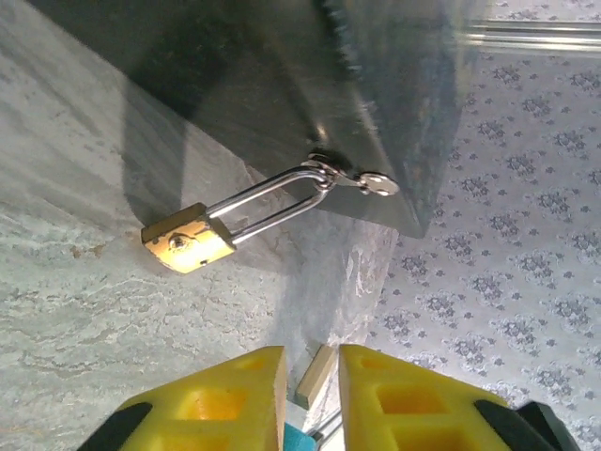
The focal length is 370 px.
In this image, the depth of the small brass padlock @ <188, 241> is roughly 14 cm.
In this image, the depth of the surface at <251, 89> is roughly 10 cm.
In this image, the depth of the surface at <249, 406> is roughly 6 cm.
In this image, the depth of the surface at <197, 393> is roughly 7 cm.
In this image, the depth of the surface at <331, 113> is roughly 9 cm.
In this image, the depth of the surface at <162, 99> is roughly 13 cm.
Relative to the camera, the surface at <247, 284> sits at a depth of 22 cm.
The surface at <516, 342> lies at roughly 61 cm from the camera.
